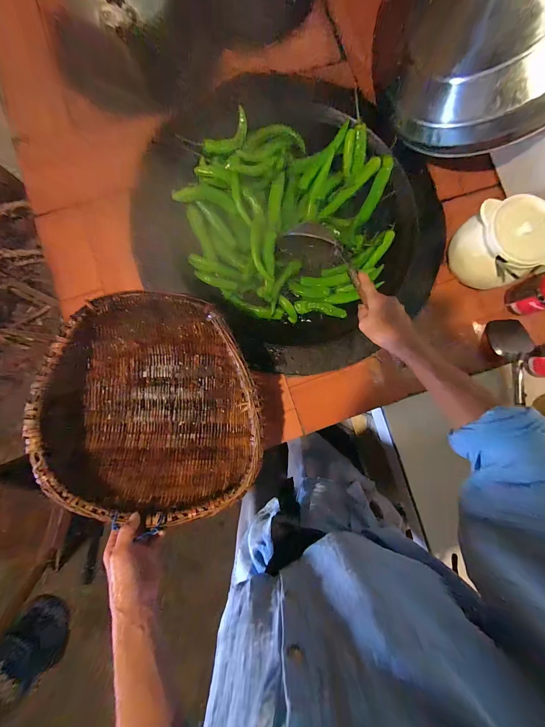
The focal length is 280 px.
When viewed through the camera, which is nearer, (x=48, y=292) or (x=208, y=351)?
(x=48, y=292)

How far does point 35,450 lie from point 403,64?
0.974 metres

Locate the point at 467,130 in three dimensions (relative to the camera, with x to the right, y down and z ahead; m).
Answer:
(0.349, -0.417, 0.495)

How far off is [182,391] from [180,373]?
1.39 inches

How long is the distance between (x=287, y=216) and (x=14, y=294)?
49.9 cm

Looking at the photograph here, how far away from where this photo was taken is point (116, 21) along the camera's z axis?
1.579 feet

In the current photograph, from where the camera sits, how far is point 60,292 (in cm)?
62.5

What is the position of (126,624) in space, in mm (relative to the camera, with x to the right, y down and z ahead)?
(-187, 333, 354)

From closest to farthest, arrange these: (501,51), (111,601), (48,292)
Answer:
(111,601) < (48,292) < (501,51)

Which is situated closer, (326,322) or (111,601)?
(111,601)

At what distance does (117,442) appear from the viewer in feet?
1.733

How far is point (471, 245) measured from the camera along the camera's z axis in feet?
1.674

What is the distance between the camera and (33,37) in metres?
0.439

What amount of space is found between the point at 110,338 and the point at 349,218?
555mm

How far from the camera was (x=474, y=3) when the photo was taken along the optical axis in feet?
1.485

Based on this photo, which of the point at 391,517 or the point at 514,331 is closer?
the point at 391,517

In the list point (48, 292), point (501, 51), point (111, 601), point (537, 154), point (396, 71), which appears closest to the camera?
point (111, 601)

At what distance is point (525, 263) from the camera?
0.463 m

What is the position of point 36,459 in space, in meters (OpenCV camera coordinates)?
(-0.363, 0.147, 0.425)

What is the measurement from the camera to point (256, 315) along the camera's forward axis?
611 millimetres

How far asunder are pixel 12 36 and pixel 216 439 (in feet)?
2.356

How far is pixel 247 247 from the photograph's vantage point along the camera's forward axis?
59.2cm

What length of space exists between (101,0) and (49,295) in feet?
1.652
